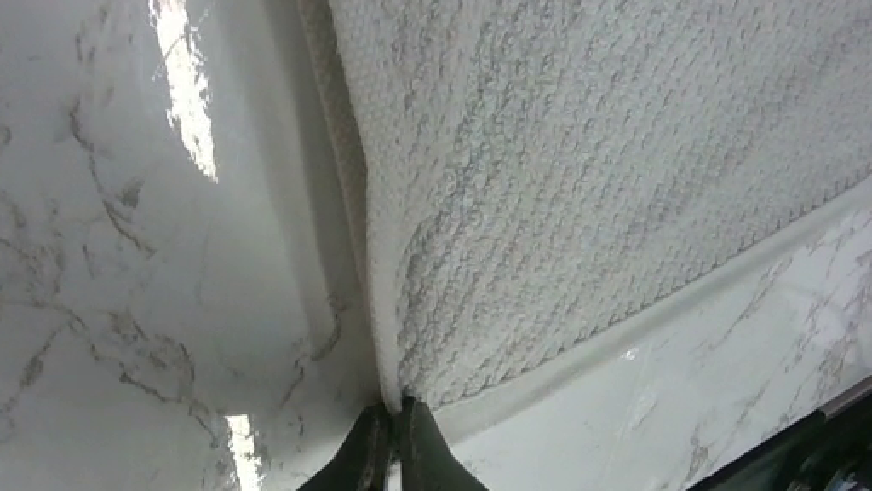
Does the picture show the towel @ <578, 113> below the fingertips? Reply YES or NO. NO
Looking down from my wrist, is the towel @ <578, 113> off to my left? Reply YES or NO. NO
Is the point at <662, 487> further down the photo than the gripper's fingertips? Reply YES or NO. YES
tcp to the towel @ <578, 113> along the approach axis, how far 0.041 m
